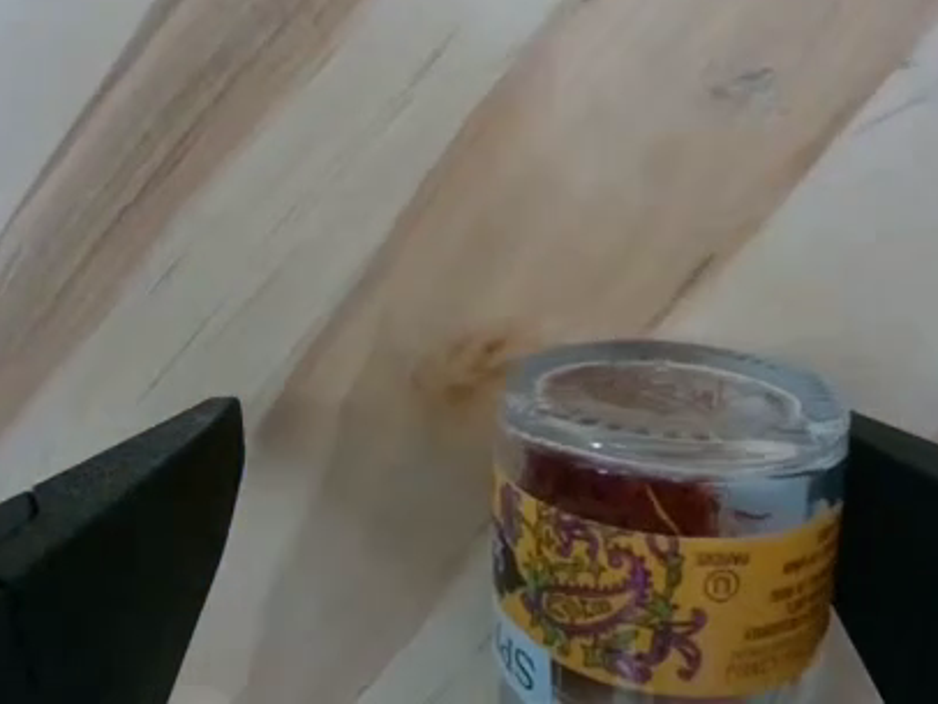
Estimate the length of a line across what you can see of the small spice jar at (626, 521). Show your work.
True size ~ 3.8 cm
Edges: (493, 521), (839, 521)
Apparent size = 839 - 493 = 346 px
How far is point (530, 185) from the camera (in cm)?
10.6
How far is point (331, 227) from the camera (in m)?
0.107
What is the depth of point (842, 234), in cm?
10.8
